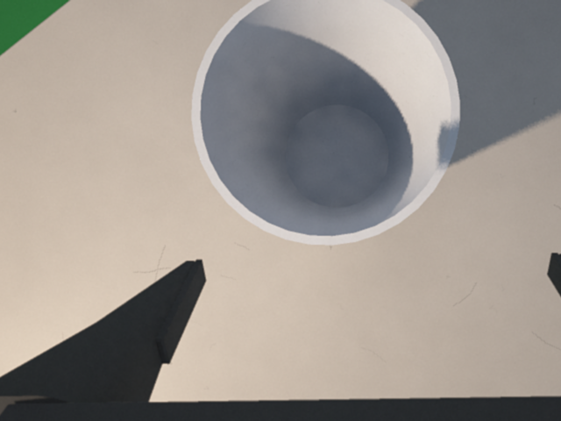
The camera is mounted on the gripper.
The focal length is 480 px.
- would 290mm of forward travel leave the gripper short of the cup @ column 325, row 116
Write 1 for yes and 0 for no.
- 0
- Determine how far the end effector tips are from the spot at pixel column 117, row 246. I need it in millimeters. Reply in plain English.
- The spot at pixel column 117, row 246 lies roughly 211mm from the fingertips.
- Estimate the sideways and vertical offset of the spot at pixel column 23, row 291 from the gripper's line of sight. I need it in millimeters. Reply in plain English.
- Lining the jaws up with the spot at pixel column 23, row 291 requires a translation of 190mm left and 104mm down.
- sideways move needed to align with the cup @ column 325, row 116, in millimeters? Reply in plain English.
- The off-center distance of the cup @ column 325, row 116 from the gripper centerline is 20mm left.
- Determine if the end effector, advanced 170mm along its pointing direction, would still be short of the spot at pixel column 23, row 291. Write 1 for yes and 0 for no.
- 0
